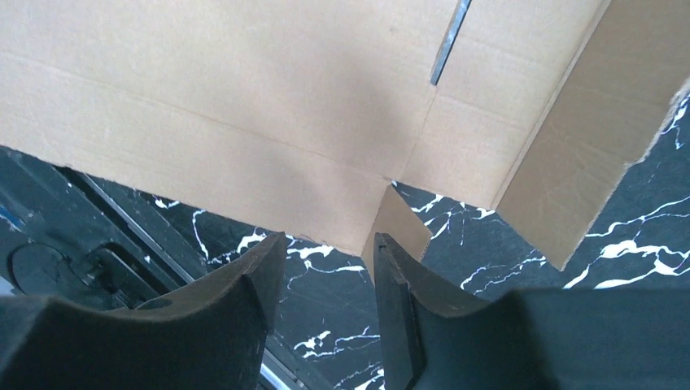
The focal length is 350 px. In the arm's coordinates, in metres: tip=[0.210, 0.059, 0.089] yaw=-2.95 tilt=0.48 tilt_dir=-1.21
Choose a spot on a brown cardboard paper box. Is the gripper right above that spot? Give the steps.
Brown cardboard paper box: at (255, 109)
Going straight down, the gripper lands at: (342, 179)
Error right in the image: about -0.051 m
Error up in the image: about 0.042 m
Image right, in the arm's axes = (cos(yaw), sin(yaw)) = (cos(-2.95), sin(-2.95)) = (-0.982, -0.190)
Image up, in the arm's axes = (-sin(yaw), cos(yaw)) = (0.190, -0.982)
Move = error right * image right + error up * image up = -0.051 * (-0.982, -0.190) + 0.042 * (0.190, -0.982) = (0.058, -0.032) m
Target = tip + move = (0.210, 0.059) + (0.058, -0.032) = (0.268, 0.027) m
Length of the move = sqrt(0.058^2 + (-0.032)^2) = 0.066 m
Lined up (within 0.02 m)? 0.066 >= 0.02, so no
